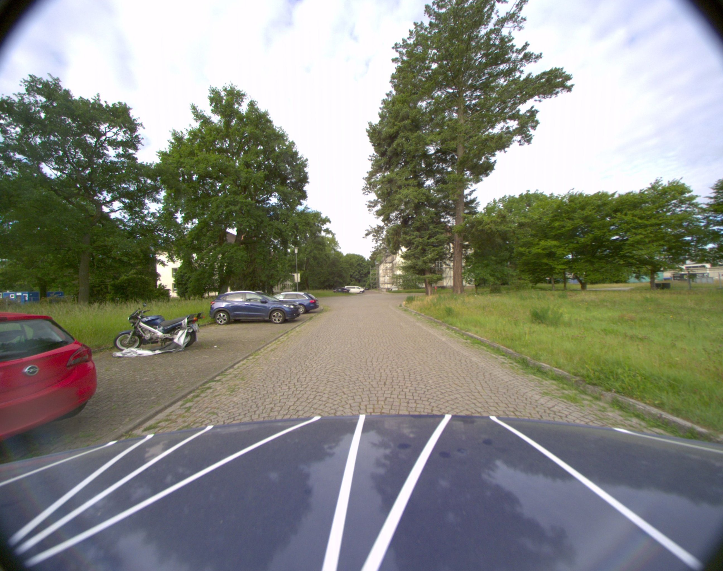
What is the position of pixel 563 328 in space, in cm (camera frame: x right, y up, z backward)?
(606, -122, -766)

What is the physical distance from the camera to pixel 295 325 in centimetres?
1218

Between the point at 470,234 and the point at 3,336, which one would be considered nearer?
the point at 3,336

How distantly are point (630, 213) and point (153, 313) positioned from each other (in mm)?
36408

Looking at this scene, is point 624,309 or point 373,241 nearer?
point 624,309

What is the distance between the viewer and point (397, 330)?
9.86 metres

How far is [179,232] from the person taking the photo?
21.7 m

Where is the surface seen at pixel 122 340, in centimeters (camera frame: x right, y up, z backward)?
(-648, -140, -683)

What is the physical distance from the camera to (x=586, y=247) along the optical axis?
28.7 m

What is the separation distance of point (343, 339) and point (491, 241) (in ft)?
58.2

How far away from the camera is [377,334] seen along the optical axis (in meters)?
8.94

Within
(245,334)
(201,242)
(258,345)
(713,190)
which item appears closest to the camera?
(258,345)

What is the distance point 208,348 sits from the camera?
794cm

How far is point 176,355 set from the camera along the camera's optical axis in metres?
6.70

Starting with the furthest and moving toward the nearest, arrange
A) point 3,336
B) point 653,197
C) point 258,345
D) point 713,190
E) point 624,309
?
point 653,197 → point 713,190 → point 624,309 → point 258,345 → point 3,336

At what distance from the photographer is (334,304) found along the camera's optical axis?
25.4 metres

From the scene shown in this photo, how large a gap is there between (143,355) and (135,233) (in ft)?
64.9

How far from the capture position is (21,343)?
2.95 m

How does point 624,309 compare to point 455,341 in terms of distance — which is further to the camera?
point 624,309

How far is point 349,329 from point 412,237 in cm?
1695

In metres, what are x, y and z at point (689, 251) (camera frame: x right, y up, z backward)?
(27.65, 3.12, -21.51)

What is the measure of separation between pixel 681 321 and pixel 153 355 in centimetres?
1516

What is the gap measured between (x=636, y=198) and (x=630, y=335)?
25202mm
